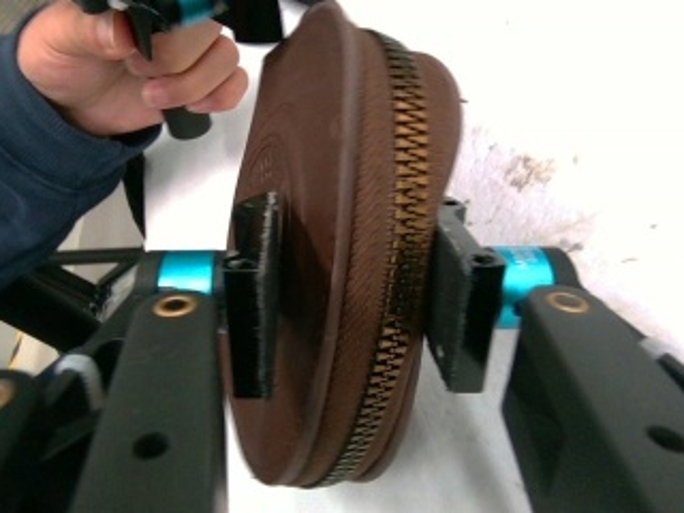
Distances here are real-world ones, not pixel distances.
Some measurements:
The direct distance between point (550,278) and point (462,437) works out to 4.9 cm.
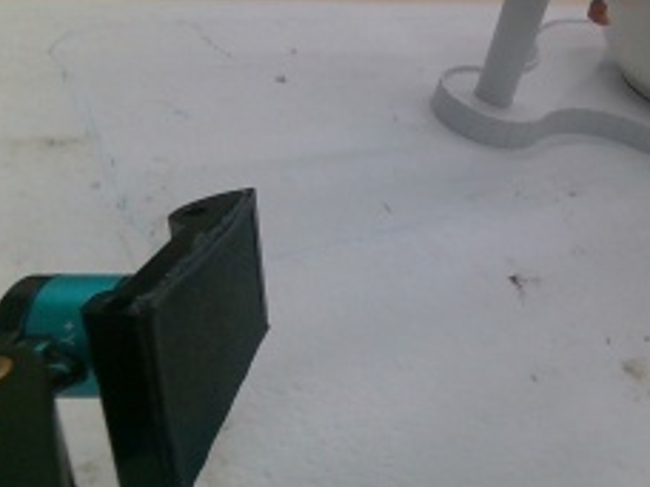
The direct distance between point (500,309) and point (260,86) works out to 15.9 cm.
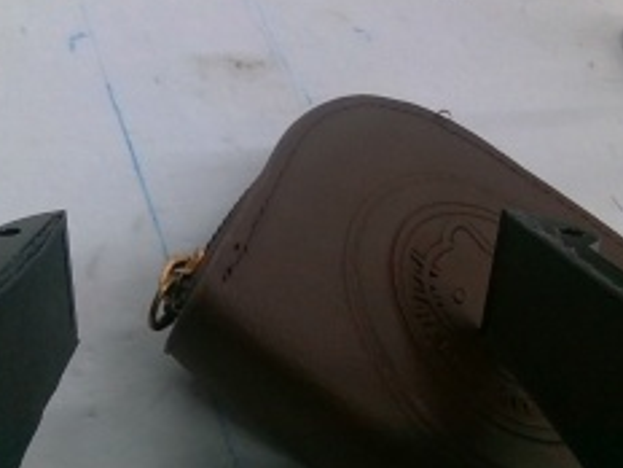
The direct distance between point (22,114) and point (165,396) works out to 7.8 cm.
